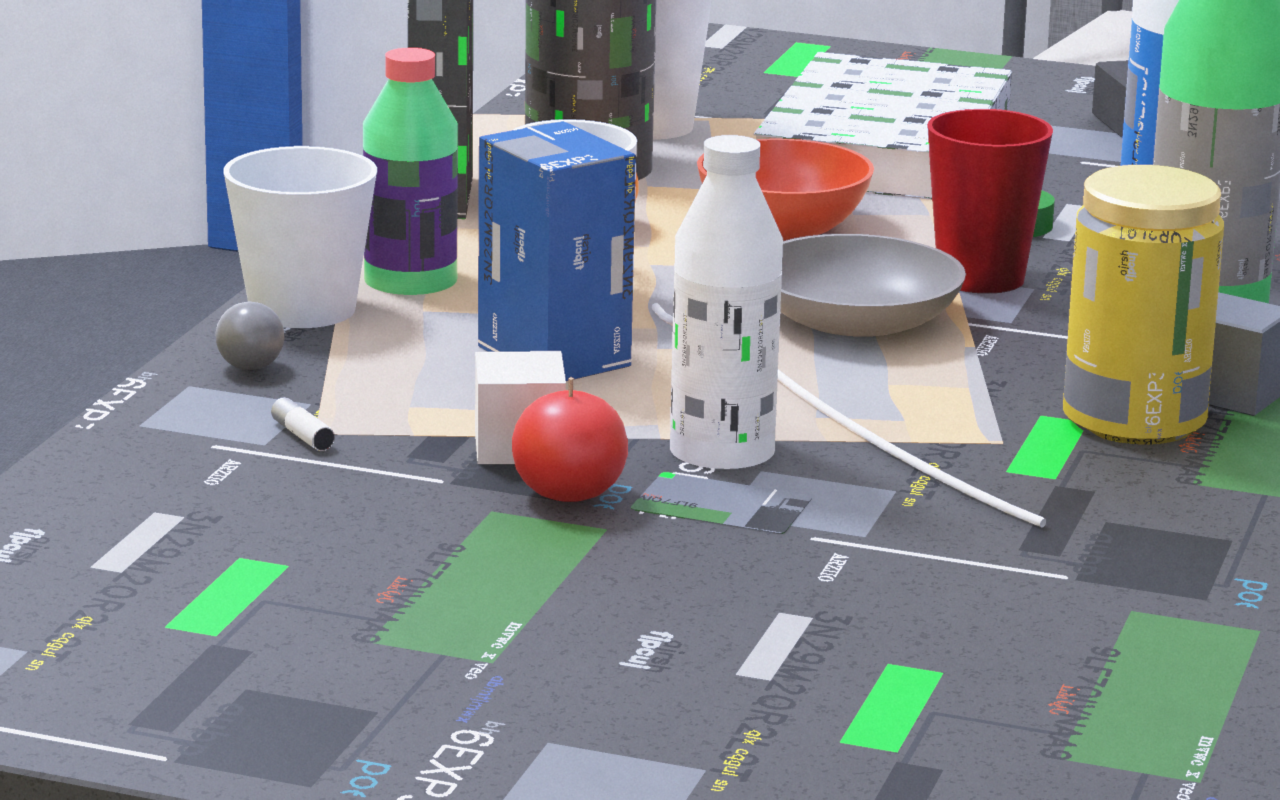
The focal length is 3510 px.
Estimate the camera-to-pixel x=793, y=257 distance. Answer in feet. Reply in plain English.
Along the camera's viewing axis, pixel x=793, y=257 is 7.1 feet out.

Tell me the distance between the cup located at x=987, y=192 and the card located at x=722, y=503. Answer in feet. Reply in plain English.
The cup located at x=987, y=192 and the card located at x=722, y=503 are 1.2 feet apart.

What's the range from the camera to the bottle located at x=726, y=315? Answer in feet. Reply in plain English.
From the viewpoint of this photo, the bottle located at x=726, y=315 is 6.2 feet away.

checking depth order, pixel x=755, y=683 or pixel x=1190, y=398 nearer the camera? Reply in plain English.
Comparing pixel x=755, y=683 with pixel x=1190, y=398, the nearer to the camera is pixel x=755, y=683.

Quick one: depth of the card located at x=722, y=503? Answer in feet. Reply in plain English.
In this image, the depth of the card located at x=722, y=503 is roughly 6.2 feet.

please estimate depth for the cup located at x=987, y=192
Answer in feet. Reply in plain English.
From where the picture was taken, the cup located at x=987, y=192 is about 7.1 feet away.

